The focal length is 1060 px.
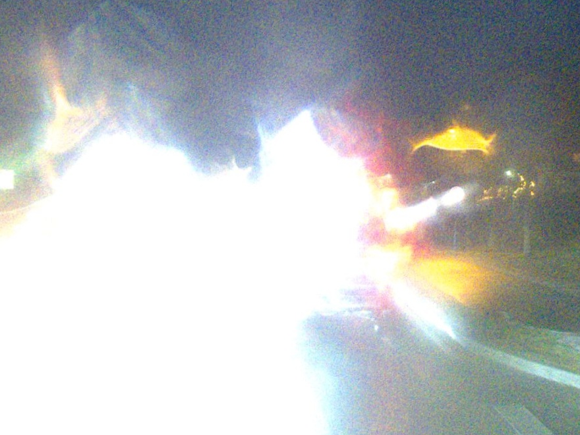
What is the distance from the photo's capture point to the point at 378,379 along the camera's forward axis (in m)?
10.4

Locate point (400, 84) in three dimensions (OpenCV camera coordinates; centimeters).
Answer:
(464, -535, 4451)

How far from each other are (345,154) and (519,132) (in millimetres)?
30527

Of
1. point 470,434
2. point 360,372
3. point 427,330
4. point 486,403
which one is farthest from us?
point 427,330

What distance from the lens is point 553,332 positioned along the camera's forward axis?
1273cm

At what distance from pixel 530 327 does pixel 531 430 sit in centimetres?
606

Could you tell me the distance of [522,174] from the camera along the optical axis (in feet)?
145

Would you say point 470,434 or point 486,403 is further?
point 486,403

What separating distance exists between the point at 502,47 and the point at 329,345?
3141 cm

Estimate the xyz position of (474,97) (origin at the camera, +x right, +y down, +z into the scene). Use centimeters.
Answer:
(775, -479, 4420)

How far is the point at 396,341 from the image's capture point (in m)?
13.0

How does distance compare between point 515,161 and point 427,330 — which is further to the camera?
point 515,161

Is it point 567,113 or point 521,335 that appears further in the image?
point 567,113

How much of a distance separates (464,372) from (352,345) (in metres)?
2.29

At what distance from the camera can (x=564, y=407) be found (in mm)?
8832

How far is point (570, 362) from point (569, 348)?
91cm

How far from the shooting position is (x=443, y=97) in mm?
44685

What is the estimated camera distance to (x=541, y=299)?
1921 cm

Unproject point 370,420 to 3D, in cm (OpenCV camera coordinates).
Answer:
(62, 149, 816)

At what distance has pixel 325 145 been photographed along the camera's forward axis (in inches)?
513

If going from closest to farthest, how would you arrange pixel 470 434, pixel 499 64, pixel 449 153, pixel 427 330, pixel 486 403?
pixel 470 434 → pixel 486 403 → pixel 427 330 → pixel 499 64 → pixel 449 153

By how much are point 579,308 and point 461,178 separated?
27.7 meters

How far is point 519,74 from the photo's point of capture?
41.1 m
